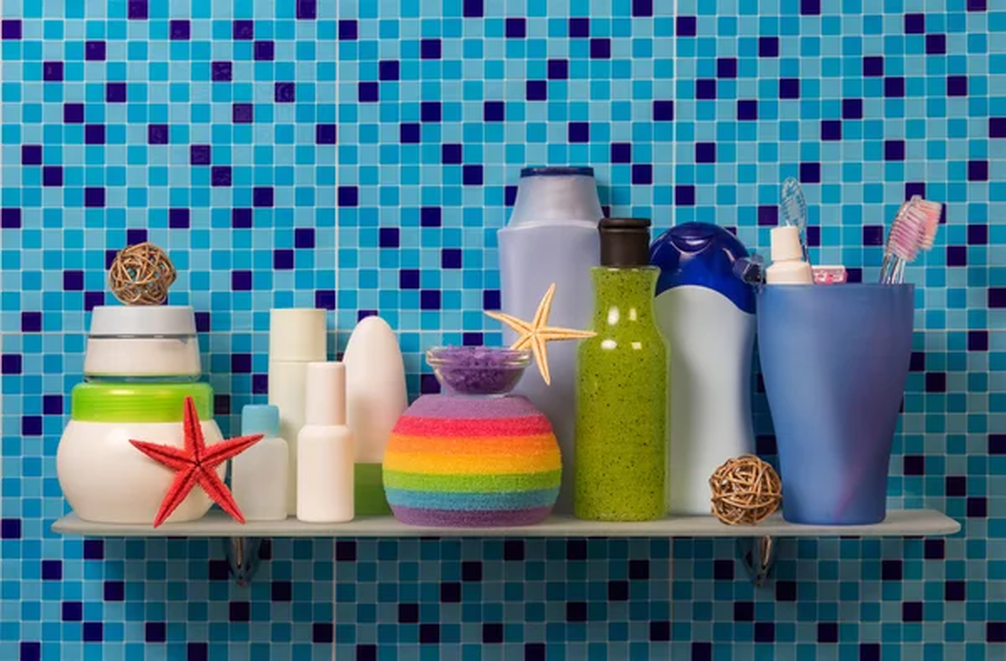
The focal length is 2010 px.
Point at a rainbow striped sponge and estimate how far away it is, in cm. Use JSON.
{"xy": [471, 463], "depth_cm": 102.2}
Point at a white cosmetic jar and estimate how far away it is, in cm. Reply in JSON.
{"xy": [116, 458], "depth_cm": 104.1}
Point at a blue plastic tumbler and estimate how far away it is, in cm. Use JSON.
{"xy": [835, 393], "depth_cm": 104.7}
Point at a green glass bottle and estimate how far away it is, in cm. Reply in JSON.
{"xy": [621, 386], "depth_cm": 105.5}
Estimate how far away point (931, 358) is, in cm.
113.9
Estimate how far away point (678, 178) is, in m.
1.139
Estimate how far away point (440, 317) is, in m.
1.140
